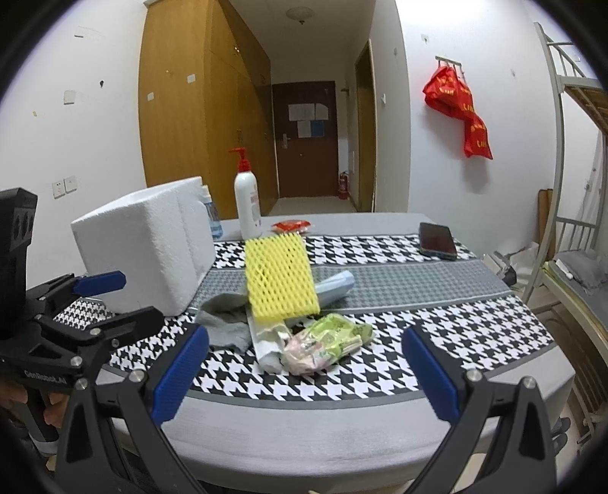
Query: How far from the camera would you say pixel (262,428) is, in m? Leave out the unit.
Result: 0.15
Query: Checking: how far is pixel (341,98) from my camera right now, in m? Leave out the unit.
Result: 3.14
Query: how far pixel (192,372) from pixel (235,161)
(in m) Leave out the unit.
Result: 2.07
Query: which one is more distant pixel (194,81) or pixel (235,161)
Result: pixel (235,161)
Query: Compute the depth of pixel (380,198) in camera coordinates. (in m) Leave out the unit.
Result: 1.98
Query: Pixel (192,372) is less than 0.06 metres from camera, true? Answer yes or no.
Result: no
